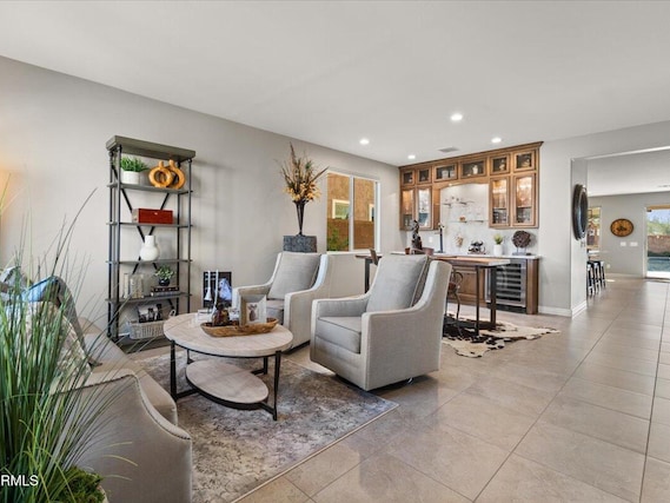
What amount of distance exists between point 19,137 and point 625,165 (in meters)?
9.27

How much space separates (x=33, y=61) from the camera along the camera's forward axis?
311cm

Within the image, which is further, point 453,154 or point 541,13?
point 453,154

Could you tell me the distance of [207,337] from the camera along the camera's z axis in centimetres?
228

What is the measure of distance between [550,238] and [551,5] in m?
3.88

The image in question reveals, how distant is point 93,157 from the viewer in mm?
3509

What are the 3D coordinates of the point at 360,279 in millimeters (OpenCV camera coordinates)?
(476, 524, 6536)

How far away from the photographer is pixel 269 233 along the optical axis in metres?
5.04

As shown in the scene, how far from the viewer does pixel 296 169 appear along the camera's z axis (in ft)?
16.9

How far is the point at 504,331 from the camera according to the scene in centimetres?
435

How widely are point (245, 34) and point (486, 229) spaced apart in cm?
520

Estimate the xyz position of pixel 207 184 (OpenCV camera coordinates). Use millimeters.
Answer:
(-1581, -833, 4343)

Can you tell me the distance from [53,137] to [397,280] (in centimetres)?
346

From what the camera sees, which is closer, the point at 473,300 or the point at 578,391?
the point at 578,391

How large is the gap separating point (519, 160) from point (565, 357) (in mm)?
3502

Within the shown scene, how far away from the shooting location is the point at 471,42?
109 inches

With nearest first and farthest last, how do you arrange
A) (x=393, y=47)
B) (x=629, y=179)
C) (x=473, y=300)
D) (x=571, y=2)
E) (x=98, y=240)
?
(x=571, y=2) → (x=393, y=47) → (x=98, y=240) → (x=473, y=300) → (x=629, y=179)

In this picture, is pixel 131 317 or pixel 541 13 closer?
pixel 541 13

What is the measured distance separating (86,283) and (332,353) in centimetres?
263

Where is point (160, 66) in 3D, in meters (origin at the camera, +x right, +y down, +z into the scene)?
(-1.57, -1.66, 3.14)

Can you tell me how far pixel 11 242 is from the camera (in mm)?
3078

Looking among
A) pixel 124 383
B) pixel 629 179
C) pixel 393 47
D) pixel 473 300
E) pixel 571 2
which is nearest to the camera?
pixel 124 383

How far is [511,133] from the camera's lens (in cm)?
509
